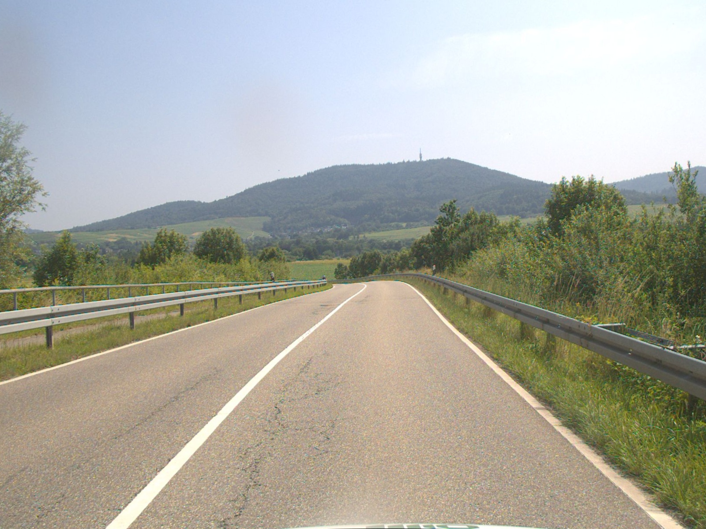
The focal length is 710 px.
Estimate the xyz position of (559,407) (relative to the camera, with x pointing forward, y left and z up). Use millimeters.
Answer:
(6892, -2022, -1339)

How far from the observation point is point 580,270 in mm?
16241

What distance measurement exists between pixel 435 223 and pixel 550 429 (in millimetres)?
55982

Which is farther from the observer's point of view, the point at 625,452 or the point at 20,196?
the point at 20,196

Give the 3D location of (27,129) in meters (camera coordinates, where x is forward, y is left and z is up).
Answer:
(28.22, 12.63, 5.01)

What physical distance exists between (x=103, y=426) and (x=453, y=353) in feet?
19.2

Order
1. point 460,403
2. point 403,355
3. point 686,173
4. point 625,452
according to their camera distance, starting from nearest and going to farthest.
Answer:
point 625,452 < point 460,403 < point 403,355 < point 686,173

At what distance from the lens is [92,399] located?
7.67 meters

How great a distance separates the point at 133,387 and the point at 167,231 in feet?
125

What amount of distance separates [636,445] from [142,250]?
1698 inches

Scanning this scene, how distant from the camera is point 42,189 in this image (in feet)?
92.9

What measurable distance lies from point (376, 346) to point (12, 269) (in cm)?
2064

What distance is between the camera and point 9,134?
88.8 ft

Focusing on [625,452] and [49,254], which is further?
[49,254]

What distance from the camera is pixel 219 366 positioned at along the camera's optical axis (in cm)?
991

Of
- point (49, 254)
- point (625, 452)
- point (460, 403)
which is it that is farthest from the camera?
point (49, 254)

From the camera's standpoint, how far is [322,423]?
6491 millimetres

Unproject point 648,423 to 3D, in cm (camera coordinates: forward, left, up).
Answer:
(537, -226, -116)

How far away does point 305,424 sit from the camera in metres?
6.46

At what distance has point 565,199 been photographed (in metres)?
27.7

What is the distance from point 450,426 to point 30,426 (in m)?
3.70

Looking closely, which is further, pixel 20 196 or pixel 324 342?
pixel 20 196

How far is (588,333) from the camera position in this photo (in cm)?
836
